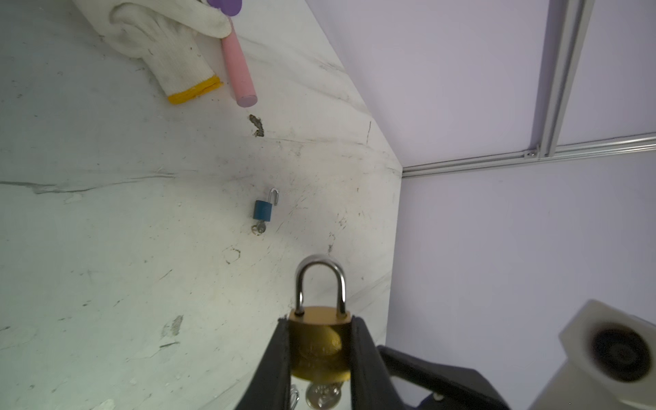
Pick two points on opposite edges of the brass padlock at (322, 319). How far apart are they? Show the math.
Real span ≈ 2.4 cm
Opposite edges: (288, 319), (351, 319)
Span in the image = 351 − 288 = 63 px
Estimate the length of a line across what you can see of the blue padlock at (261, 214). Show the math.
Real span ≈ 6.5 cm
Opposite edges: (254, 232), (272, 188)
Span in the image = √((272 − 254)² + (232 − 188)²) = 48 px
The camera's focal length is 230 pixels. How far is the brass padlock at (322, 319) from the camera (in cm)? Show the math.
Depth = focal length × real span ÷ span in the image = 230 × 2.4 ÷ 63 = 8.8 cm
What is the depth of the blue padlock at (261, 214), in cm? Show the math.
Depth = focal length × real span ÷ span in the image = 230 × 6.5 ÷ 48 = 31.1 cm
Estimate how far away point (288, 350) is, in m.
0.08
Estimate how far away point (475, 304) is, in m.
0.63
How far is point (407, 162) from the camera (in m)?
0.85
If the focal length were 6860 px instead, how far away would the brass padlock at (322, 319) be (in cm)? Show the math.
Depth = focal length × real span ÷ span in the image = 6860 × 2.4 ÷ 63 = 261.3 cm
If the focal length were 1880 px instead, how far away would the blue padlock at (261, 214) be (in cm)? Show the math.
Depth = focal length × real span ÷ span in the image = 1880 × 6.5 ÷ 48 = 254.6 cm
